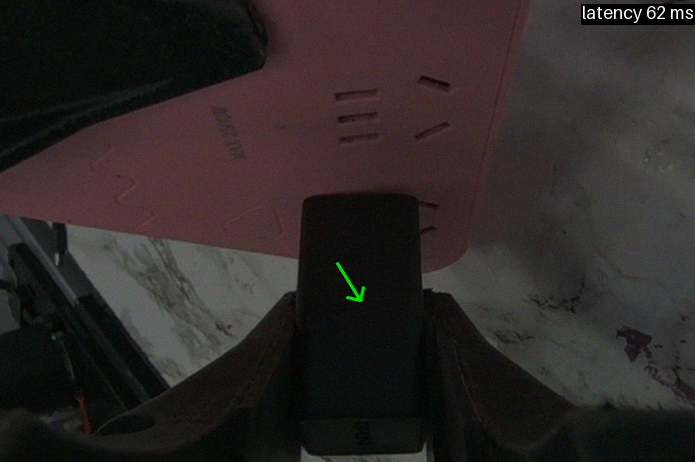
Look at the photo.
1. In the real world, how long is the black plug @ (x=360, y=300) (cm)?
Approximately 5 cm.
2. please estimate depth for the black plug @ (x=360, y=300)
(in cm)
Approximately 12 cm.
